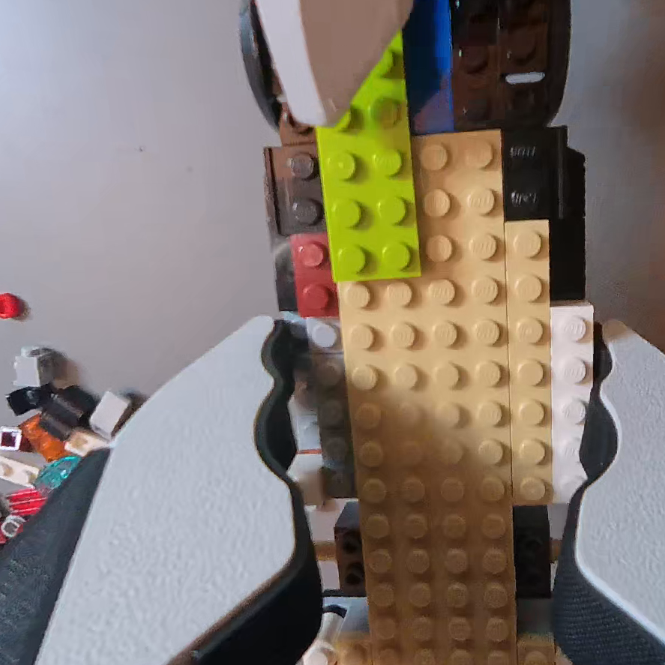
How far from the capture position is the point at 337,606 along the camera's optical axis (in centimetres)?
13.7

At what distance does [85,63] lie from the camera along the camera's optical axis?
0.628 ft

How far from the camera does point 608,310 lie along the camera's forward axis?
177 mm

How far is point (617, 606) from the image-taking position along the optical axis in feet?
0.201

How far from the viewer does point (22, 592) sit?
0.074 meters

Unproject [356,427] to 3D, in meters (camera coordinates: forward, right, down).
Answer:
(0.122, 0.006, 0.020)

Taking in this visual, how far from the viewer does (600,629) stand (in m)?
0.063

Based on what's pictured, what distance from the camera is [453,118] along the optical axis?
0.107m

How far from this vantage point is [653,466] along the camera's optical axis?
79mm

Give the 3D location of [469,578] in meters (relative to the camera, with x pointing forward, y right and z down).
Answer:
(0.121, 0.030, 0.052)

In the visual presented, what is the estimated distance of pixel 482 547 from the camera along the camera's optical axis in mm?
119
